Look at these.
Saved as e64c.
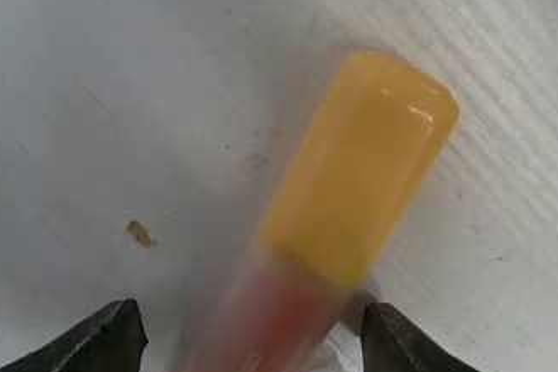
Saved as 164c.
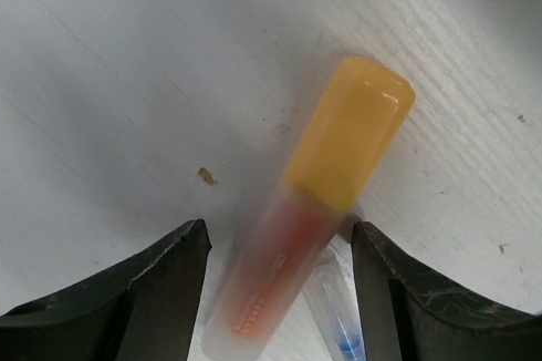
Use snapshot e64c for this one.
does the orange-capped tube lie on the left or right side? right
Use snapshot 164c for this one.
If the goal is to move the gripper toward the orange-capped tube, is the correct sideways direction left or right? right
